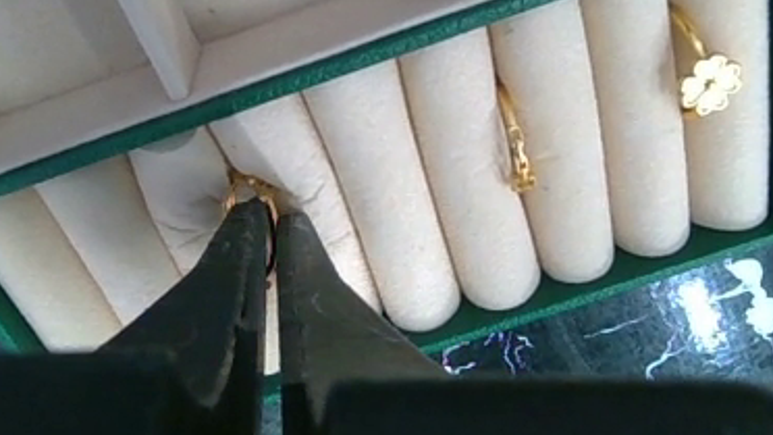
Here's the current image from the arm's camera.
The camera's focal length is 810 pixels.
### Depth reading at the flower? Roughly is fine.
approximately 132 mm

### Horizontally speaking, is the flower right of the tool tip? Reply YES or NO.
YES

